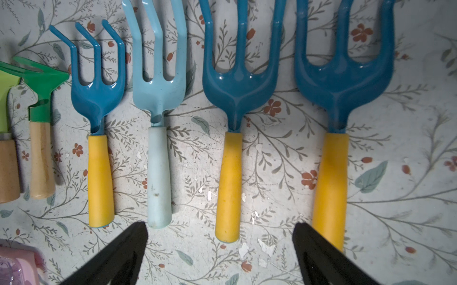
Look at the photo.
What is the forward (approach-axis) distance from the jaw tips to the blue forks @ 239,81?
about 4.0 inches

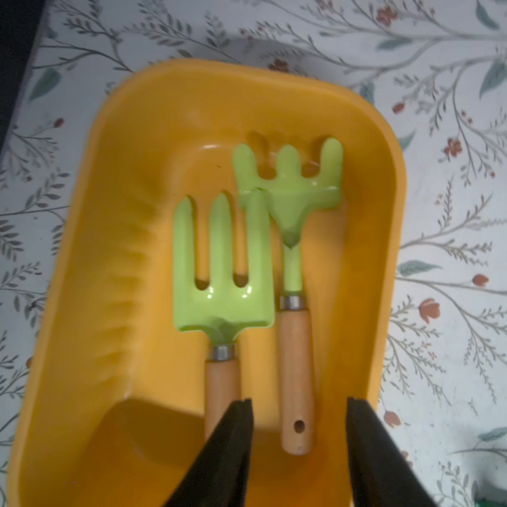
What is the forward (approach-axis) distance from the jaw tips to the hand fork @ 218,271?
about 4.3 inches

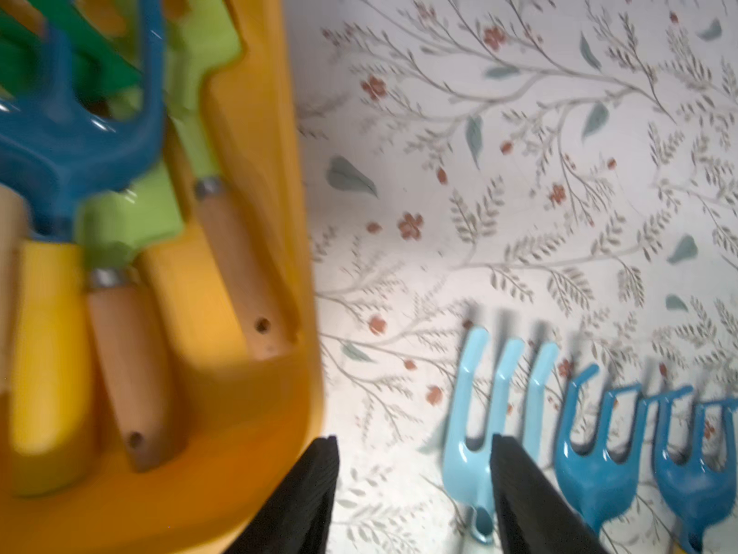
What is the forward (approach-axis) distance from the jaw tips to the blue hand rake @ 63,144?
about 3.3 inches

